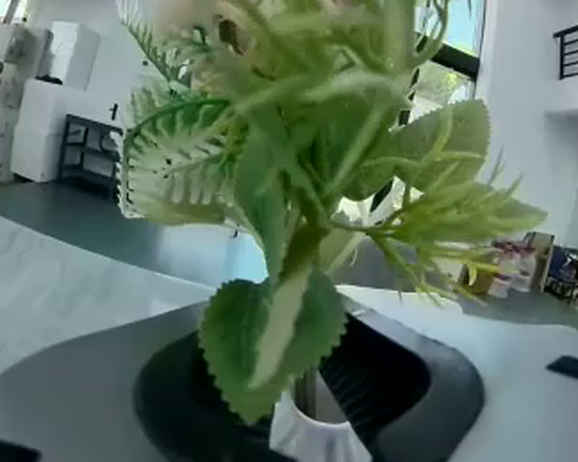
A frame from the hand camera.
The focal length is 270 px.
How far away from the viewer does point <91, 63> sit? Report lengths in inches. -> It's about 89.4 inches away.
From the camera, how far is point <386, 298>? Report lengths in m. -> Looks like 0.313 metres.
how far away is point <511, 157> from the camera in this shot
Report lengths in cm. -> About 288.5 centimetres.
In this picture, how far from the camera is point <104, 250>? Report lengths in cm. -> Around 168.3 centimetres.
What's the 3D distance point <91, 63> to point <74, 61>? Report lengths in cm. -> The distance is about 24.2 centimetres.
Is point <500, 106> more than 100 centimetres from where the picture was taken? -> Yes
